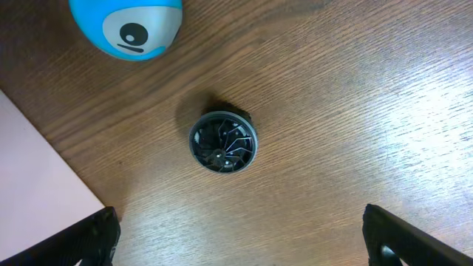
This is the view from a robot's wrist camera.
Query: the black round disc toy at <222, 137> how wide
Measure in centimeters. Digits only.
Result: 5.1
Query: Straight-line distance, the blue toy at <130, 26> to the black round disc toy at <222, 137>? Measure in centimeters. Digits only.
Result: 9.1
